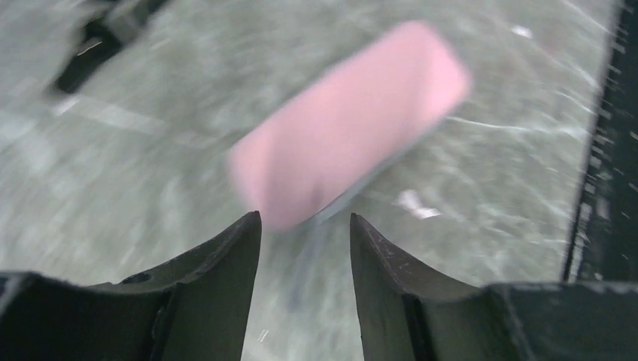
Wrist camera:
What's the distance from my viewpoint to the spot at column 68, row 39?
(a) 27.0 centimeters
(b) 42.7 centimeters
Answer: (a)
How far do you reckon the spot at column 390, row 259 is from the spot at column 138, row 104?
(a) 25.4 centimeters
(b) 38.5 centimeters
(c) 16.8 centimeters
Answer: (a)
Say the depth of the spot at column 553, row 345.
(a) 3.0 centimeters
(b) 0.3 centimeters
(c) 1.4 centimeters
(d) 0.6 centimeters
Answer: (a)
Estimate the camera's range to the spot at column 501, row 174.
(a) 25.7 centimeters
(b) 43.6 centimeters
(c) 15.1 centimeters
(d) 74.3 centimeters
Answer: (a)
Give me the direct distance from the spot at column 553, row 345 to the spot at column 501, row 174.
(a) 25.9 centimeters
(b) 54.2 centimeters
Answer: (a)
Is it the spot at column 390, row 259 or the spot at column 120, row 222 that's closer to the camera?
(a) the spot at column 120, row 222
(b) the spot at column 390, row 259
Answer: (b)
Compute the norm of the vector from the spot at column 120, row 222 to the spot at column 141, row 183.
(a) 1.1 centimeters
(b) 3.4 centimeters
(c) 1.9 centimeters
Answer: (b)
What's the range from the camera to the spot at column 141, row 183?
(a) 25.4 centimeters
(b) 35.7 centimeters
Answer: (a)
